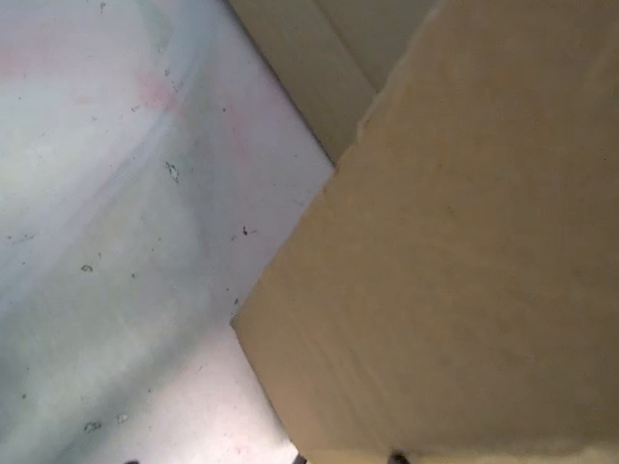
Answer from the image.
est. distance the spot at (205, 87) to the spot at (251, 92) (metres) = 0.021
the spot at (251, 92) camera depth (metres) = 0.187
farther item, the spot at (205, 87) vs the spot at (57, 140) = spot at (205, 87)
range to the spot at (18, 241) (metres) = 0.128
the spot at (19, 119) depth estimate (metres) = 0.136
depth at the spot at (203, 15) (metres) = 0.184
